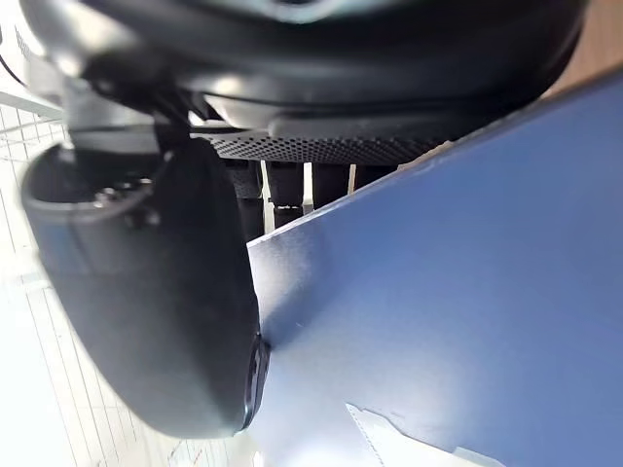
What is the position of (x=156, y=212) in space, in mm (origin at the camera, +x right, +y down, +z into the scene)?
(-22, -3, 40)

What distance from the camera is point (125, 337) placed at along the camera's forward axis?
4.7cm

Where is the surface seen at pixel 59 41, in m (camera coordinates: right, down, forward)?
(-0.034, -0.025, 0.038)

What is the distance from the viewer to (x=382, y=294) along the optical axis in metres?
0.064

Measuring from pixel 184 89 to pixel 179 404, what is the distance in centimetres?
5.4

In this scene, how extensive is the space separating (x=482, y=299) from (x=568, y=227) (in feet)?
0.053

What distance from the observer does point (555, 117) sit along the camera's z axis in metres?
0.030

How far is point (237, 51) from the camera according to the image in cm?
3.8

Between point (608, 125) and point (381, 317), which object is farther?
point (381, 317)

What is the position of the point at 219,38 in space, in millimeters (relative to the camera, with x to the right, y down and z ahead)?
(-12, -25, 37)

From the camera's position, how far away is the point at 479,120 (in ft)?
0.153

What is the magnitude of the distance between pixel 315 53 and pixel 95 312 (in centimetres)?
4.9

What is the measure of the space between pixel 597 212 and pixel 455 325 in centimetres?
2.4

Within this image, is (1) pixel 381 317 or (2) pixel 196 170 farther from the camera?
(1) pixel 381 317

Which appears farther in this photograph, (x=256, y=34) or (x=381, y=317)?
(x=381, y=317)

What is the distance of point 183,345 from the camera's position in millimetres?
48

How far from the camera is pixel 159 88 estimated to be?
41 millimetres

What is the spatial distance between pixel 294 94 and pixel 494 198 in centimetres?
3.2

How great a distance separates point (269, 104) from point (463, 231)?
35 mm

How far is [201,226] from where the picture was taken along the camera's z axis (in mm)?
45

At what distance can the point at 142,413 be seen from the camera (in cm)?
5.6
